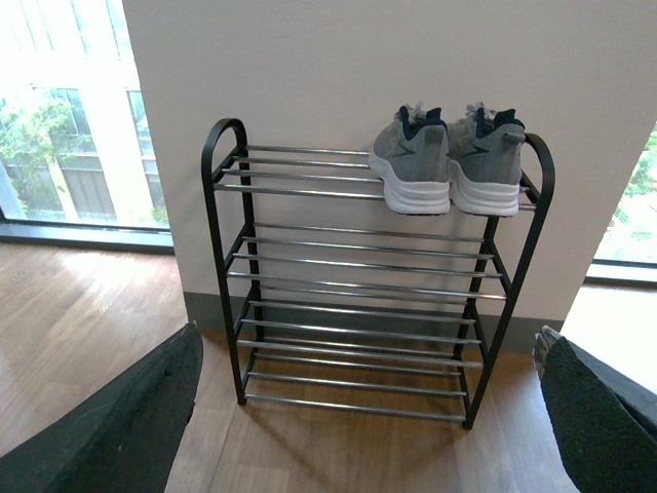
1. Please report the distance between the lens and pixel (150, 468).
about 76 mm
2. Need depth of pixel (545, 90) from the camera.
about 621 mm
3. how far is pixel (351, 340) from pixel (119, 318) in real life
about 616 mm
